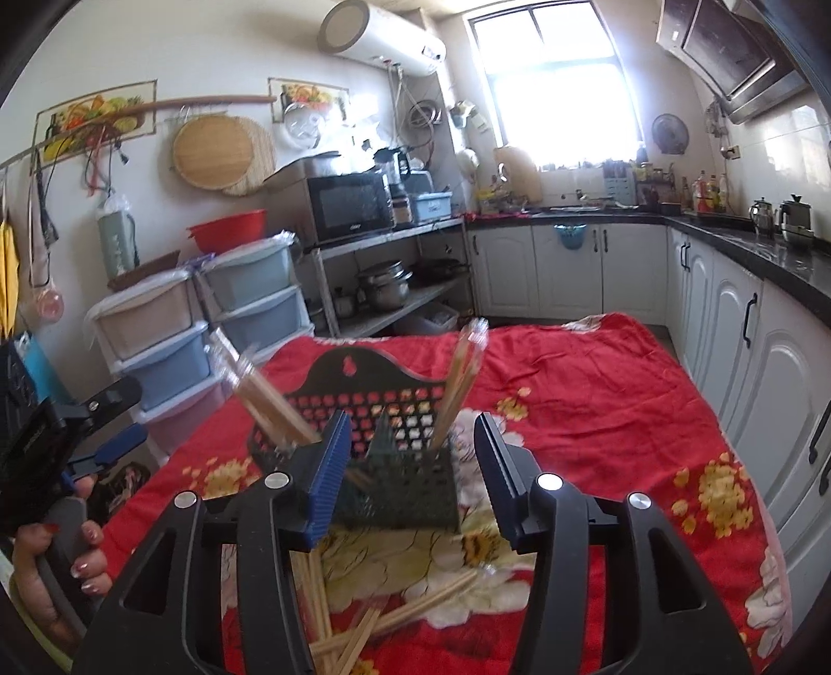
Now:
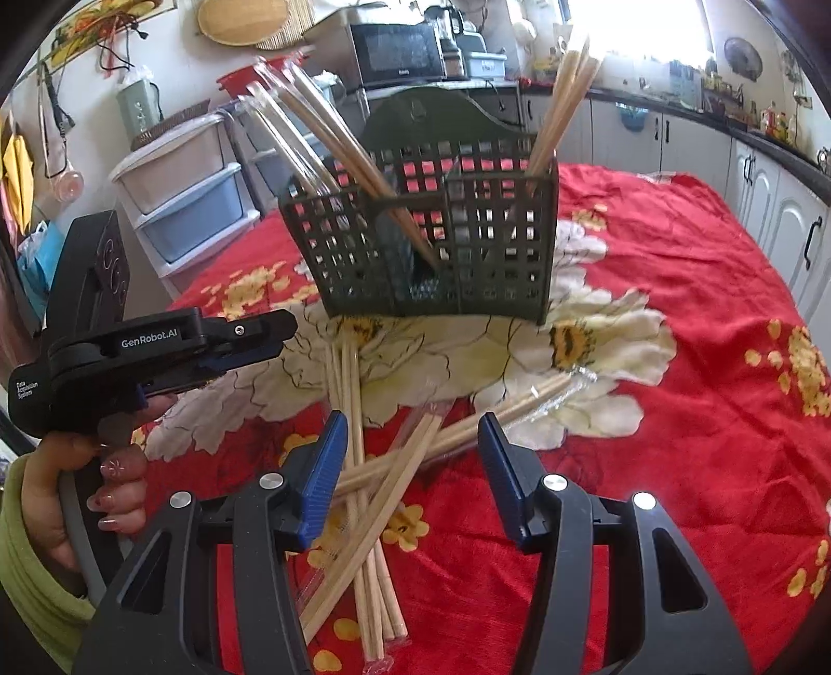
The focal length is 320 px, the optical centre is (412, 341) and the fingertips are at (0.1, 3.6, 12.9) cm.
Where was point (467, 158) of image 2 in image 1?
[392, 404]
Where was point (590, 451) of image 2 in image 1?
[489, 623]
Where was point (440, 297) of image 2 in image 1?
[377, 516]
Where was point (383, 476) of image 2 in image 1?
[345, 645]
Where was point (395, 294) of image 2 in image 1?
[343, 509]
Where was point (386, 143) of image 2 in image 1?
[325, 390]
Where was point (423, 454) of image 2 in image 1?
[369, 632]
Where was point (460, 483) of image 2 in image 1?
[396, 648]
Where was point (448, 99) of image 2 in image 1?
[373, 355]
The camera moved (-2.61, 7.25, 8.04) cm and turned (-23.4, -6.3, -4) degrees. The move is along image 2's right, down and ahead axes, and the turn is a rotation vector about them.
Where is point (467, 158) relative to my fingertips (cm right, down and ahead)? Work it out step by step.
In image 1: (392, 404)
Lens distortion: too large to triangulate
Depth ~ 20.3 cm
Right of the camera ~ 4.0 cm
Down from the camera ~ -13.4 cm
Offset = (right, down, depth) - fingertips = (4.0, -13.4, 20.3) - (0.1, 3.6, 12.9) = (3.9, -17.0, 7.4) cm
Between the fingers? no
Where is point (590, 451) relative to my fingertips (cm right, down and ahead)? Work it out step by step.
In image 1: (489, 623)
Lens distortion: too large to triangulate
Depth ~ 13.6 cm
Right of the camera ~ 8.9 cm
Down from the camera ~ 5.5 cm
Offset = (right, down, depth) - fingertips = (8.9, 5.5, 13.6) - (0.1, 3.6, 12.9) = (8.8, 1.9, 0.7) cm
Between the fingers? no
